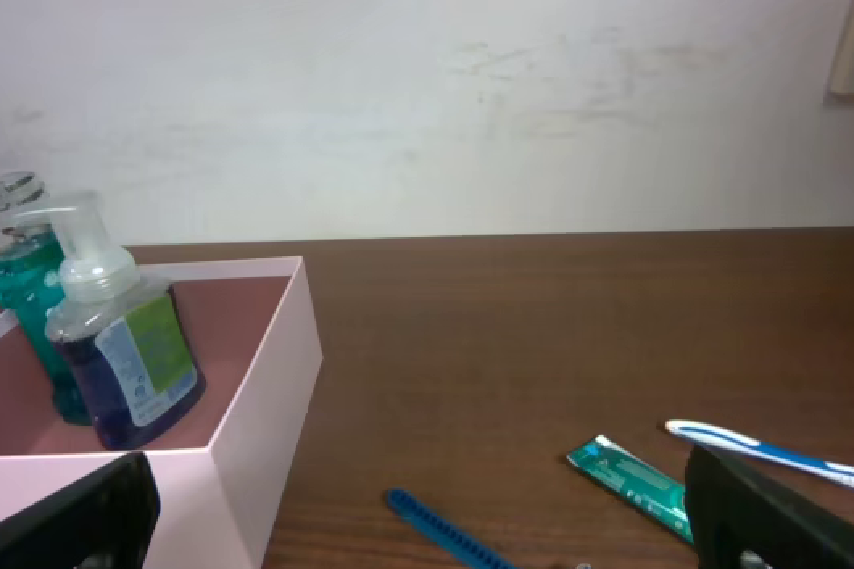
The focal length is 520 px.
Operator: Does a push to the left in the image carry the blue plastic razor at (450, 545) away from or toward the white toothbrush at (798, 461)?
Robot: away from
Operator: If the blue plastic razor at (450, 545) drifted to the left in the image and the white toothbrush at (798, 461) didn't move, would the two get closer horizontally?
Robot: no
